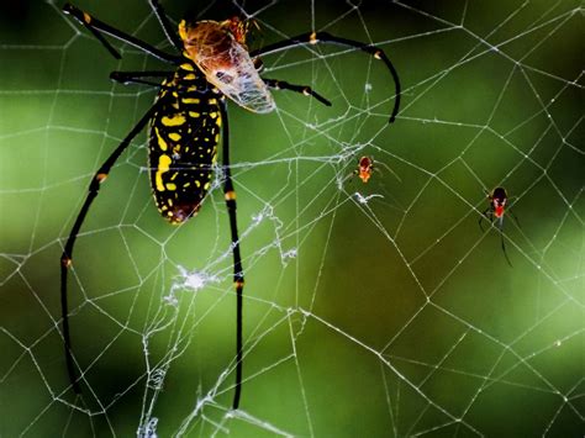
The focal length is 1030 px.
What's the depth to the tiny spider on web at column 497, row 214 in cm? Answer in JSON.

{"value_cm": 16.6}

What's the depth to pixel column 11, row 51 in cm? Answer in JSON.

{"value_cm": 18.9}

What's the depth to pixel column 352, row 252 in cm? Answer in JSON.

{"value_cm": 17.7}

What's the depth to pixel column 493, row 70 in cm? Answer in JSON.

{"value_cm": 18.3}

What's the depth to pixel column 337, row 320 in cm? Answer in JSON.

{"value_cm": 17.5}

